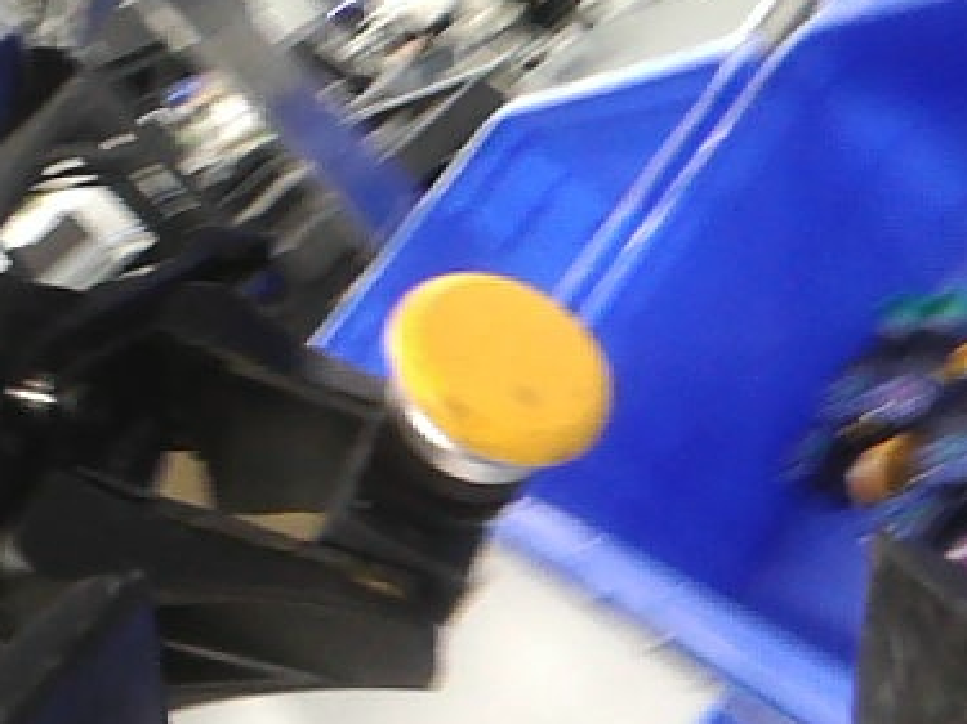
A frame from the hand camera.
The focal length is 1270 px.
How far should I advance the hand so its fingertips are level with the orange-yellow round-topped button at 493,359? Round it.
3 inches or so.
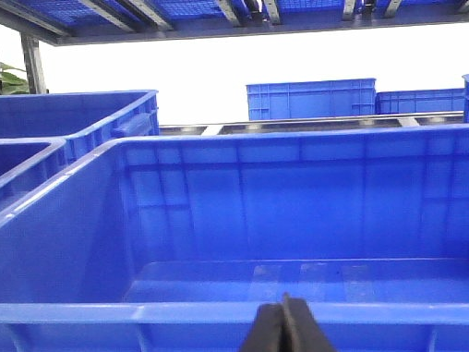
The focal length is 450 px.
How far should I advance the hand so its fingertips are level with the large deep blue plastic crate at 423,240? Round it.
15 inches or so.
